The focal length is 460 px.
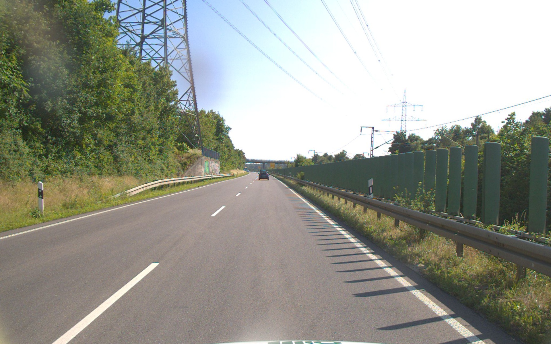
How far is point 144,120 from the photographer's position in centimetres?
3377

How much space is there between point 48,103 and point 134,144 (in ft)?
47.2

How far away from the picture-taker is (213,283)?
248 inches

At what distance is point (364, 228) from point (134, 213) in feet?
26.3

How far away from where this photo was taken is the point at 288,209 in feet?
61.6

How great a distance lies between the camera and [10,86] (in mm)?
19081

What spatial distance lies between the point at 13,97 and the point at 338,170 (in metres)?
14.4

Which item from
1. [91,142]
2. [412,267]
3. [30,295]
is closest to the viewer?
[30,295]

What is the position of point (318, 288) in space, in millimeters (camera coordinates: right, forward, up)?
(503, 6113, -1506)

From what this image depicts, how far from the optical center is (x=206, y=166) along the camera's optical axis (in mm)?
53326

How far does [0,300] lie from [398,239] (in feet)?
25.0

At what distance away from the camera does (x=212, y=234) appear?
11104mm

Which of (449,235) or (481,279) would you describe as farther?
(449,235)

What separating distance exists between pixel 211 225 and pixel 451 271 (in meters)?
7.49

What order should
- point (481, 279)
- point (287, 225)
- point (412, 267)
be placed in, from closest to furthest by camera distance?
point (481, 279) < point (412, 267) < point (287, 225)

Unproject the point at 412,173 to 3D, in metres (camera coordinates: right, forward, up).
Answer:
(3.17, 11.09, -0.09)

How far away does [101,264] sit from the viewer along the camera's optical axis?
7440mm

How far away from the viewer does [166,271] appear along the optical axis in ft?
23.1

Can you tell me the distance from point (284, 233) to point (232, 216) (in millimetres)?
4358

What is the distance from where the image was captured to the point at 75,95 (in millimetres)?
22159

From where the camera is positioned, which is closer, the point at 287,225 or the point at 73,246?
the point at 73,246

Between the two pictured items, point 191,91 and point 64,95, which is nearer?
point 64,95

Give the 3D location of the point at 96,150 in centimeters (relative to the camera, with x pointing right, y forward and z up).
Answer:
(-1049, 2648, 101)
